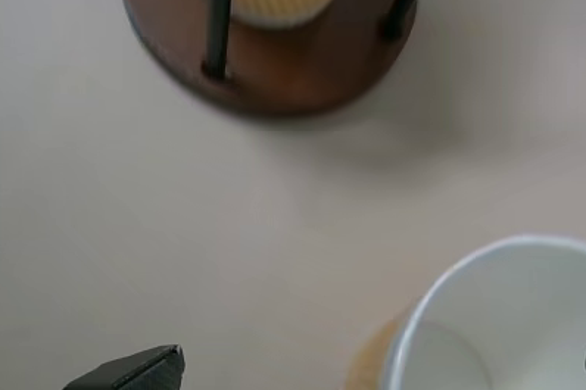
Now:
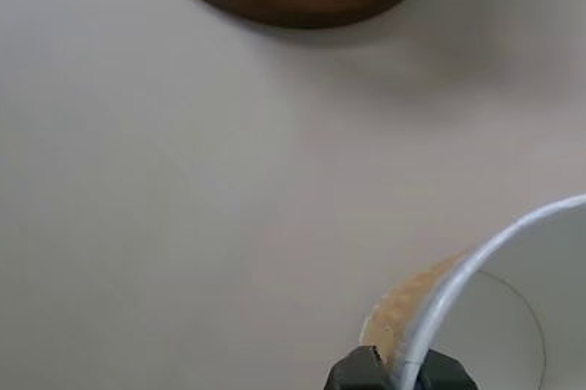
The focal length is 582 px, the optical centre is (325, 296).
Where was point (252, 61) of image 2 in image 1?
[254, 150]
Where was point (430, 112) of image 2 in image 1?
[407, 177]
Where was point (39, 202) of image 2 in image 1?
[84, 289]
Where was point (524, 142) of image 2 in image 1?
[489, 194]
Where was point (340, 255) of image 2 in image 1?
[345, 307]
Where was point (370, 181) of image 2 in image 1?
[363, 241]
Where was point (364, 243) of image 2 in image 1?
[364, 295]
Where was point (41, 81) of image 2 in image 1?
[78, 185]
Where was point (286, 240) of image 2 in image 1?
[298, 299]
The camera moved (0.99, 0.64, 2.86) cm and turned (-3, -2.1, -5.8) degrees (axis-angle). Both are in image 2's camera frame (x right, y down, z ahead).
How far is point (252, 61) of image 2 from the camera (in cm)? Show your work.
Match in image 1: (254, 150)
Lens distortion: small
Without the rotation = (254, 150) rotated by (3, 2.1, 5.8) degrees = (291, 112)
Disparity in y = 112 - 61 = 51 px
Pixels from centre = 112 - 296 = -184 px
Depth = (focal length * move down - pixels from centre * move ahead) / disparity = (582 * 0.64 - (-184) * 2.86) / 51 = (372.48 - (-526.24)) / 51 = 898.72 / 51 = 17.6 cm
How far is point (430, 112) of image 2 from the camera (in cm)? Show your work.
Match in image 1: (407, 177)
Lens distortion: small
Without the rotation = (407, 177) rotated by (3, 2.1, 5.8) degrees = (443, 154)
Disparity in y = 154 - 112 = 42 px
Pixels from centre = 154 - 296 = -142 px
Depth = (focal length * move down - pixels from centre * move ahead) / disparity = (582 * 0.64 - (-142) * 2.86) / 42 = (372.48 - (-406.12)) / 42 = 778.6 / 42 = 18.5 cm
